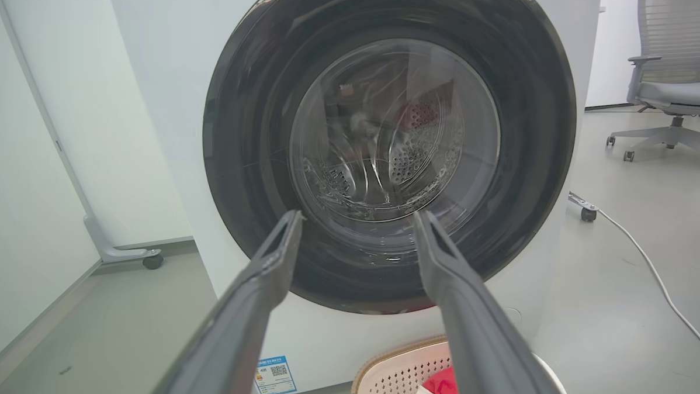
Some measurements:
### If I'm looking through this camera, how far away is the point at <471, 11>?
Around 0.313 m

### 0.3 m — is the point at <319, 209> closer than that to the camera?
No

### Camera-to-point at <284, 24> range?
Around 0.293 m

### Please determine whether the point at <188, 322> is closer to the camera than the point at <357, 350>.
No

